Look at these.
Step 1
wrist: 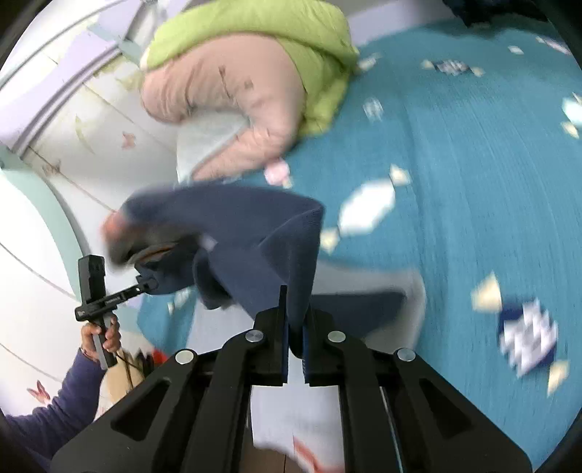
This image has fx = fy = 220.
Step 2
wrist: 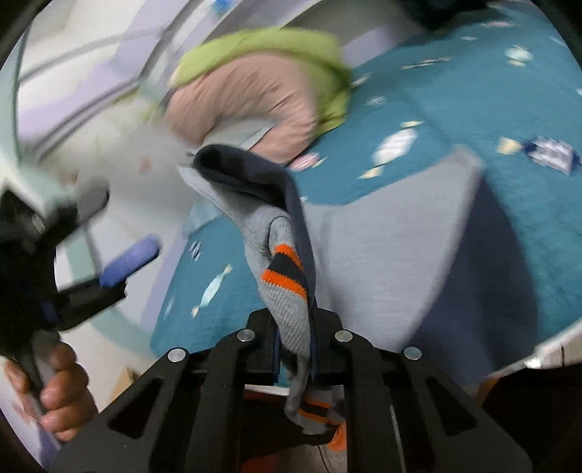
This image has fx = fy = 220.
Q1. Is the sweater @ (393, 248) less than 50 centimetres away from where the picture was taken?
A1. yes

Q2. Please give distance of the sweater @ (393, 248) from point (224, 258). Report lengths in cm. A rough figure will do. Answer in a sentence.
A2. A straight line from the sweater @ (393, 248) to point (224, 258) would be 46 centimetres long.

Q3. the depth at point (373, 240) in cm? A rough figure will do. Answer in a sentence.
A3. Point (373, 240) appears at a camera distance of 27 centimetres.

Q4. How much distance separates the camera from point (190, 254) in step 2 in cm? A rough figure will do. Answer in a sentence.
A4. Seen from the camera, point (190, 254) in step 2 lies at a depth of 82 centimetres.

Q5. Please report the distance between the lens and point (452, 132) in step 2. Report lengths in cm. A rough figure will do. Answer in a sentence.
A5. Along the camera's viewing axis, point (452, 132) in step 2 is 26 centimetres out.

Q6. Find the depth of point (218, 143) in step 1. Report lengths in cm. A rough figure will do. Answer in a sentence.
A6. Point (218, 143) in step 1 lies at roughly 55 centimetres from the camera.

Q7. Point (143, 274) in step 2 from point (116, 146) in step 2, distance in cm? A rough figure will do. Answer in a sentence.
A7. Going straight from point (143, 274) in step 2 to point (116, 146) in step 2 covers 63 centimetres.

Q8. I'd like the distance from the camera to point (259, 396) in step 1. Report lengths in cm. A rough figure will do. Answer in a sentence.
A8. In camera coordinates, point (259, 396) in step 1 has a depth of 26 centimetres.

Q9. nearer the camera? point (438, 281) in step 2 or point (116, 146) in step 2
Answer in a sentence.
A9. Between point (438, 281) in step 2 and point (116, 146) in step 2, the one more in the foreground is point (438, 281) in step 2.

